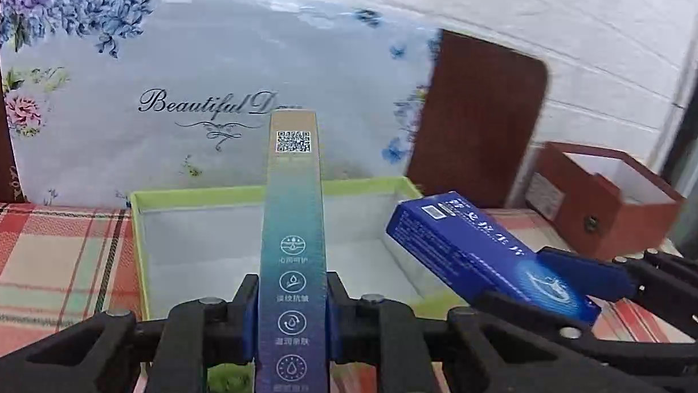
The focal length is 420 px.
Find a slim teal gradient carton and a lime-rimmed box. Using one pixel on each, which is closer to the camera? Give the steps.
Slim teal gradient carton: at (292, 368), depth ≈ 10.4 cm
Lime-rimmed box: at (198, 239), depth ≈ 38.5 cm
Depths: 10.4 < 38.5
Answer: slim teal gradient carton
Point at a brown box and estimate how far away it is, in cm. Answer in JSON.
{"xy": [603, 201], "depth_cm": 46.8}
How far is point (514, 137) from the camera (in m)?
0.544
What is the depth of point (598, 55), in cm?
53.0
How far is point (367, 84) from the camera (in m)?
0.458
